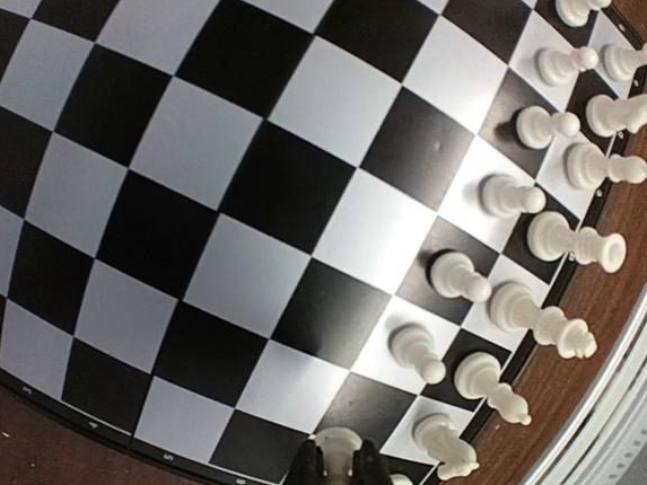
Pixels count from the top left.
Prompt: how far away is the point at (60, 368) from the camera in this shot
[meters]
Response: 0.114

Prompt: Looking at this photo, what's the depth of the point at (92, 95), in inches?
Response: 3.9

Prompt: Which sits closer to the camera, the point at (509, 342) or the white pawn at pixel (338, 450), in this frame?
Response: white pawn at pixel (338, 450)

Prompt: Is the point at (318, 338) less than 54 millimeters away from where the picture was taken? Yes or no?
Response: No.

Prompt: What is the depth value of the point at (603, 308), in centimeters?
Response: 16.8

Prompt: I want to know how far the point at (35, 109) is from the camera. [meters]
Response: 0.097

